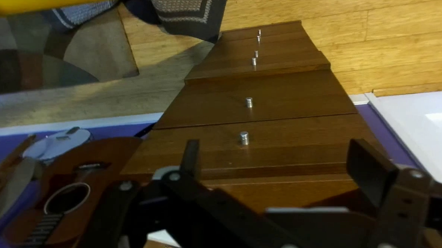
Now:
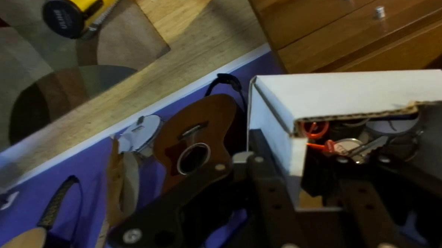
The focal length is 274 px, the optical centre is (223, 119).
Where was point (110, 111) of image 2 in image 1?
[59, 108]
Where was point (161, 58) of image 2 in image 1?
[127, 79]
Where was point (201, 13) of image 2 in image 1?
[179, 54]
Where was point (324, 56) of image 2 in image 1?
[173, 160]
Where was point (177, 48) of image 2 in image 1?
[146, 76]
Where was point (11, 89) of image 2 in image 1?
out of view
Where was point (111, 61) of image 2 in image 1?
[77, 62]
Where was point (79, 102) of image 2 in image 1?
[31, 88]
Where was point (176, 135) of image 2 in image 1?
[74, 164]
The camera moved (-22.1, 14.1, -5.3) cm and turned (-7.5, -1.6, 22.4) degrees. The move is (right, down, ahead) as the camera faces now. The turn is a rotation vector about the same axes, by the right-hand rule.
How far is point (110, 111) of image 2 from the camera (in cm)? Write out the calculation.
Same point in image 1: (59, 108)
Lens distortion: small
Corrected for the turn = (59, 108) rotated by (7.5, 1.6, -22.4) degrees = (70, 134)
Shift in x = 70 − 110 = -40 px
Pixels from centre = 70 − 223 = -153 px
Depth = (focal length × move right − pixels from centre × move ahead) / shift = (274 × (-22.1) − (-153) × (-5.3)) / (-40) = (-6055.4 − 810.9) / (-40) = -6866.3 / (-40) = 171.7 cm
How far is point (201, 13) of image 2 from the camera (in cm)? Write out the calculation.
Same point in image 1: (179, 54)
Lens distortion: small
Corrected for the turn = (179, 54) rotated by (7.5, 1.6, -22.4) degrees = (156, 37)
Shift in x = 156 − 201 = -45 px
Pixels from centre = 156 − 223 = -67 px
Depth = (focal length × move right − pixels from centre × move ahead) / shift = (274 × (-22.1) − (-67) × (-5.3)) / (-45) = (-6055.4 − 355.1) / (-45) = -6410.5 / (-45) = 142.5 cm
